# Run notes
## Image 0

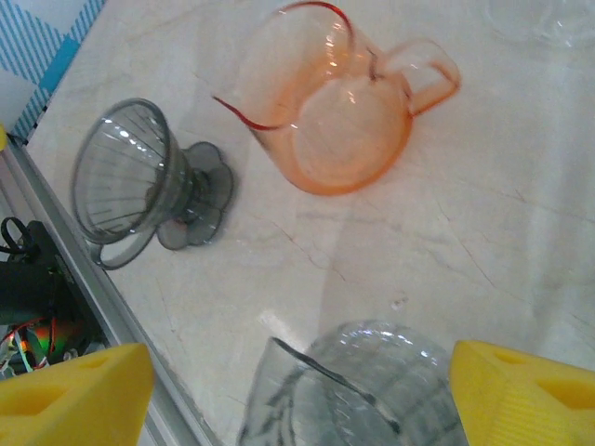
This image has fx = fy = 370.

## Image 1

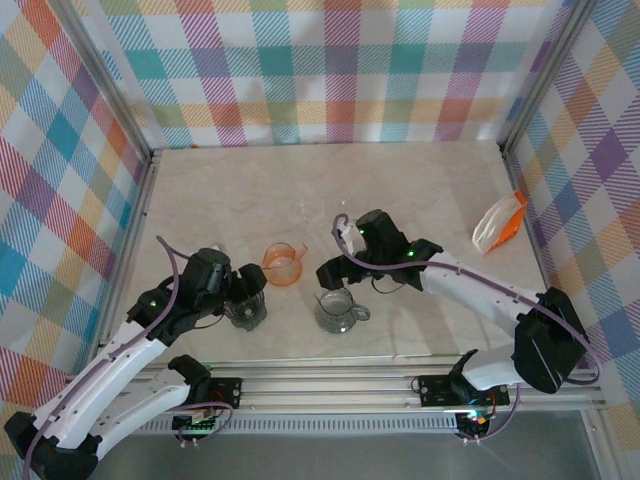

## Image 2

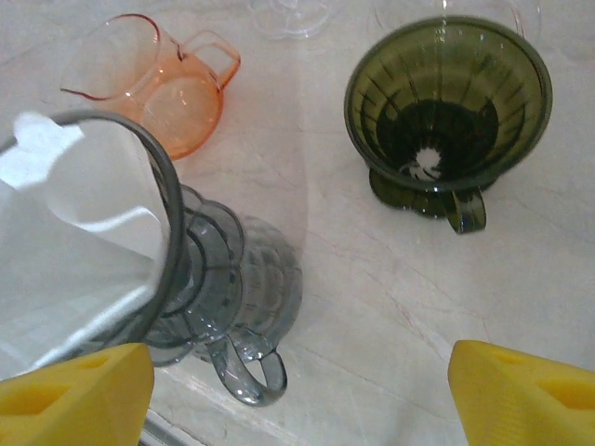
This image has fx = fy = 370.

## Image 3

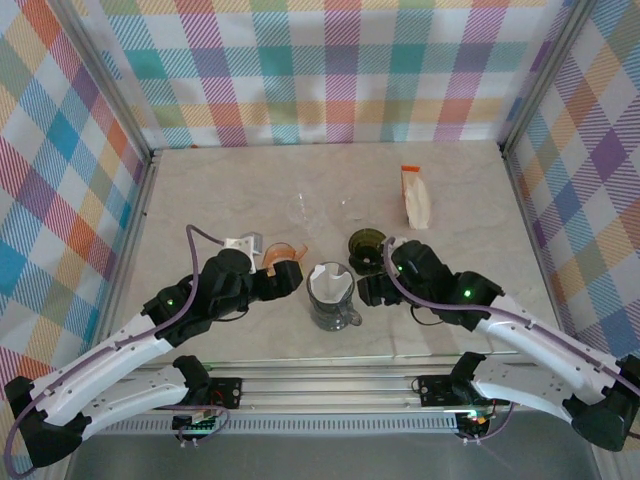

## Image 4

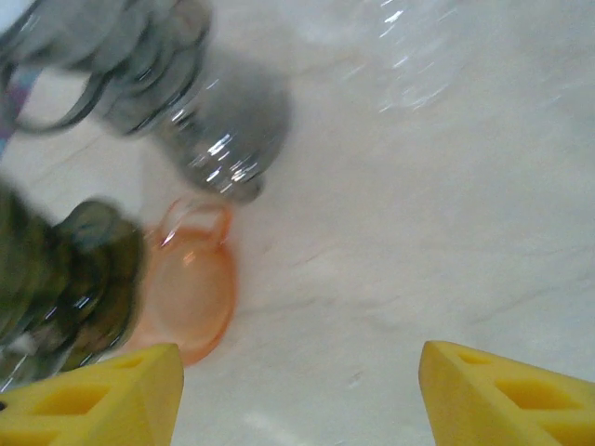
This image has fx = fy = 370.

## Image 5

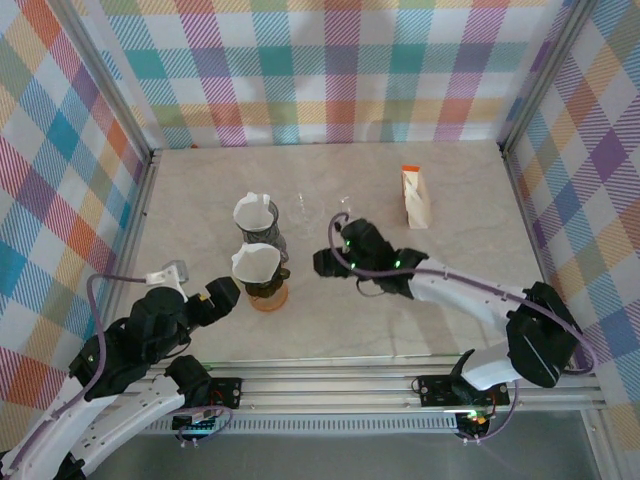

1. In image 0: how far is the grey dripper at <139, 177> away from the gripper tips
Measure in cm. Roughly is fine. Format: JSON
{"value_cm": 26}
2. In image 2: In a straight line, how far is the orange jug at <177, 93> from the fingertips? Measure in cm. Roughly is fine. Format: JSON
{"value_cm": 33}
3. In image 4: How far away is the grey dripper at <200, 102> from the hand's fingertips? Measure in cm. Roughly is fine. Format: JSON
{"value_cm": 17}
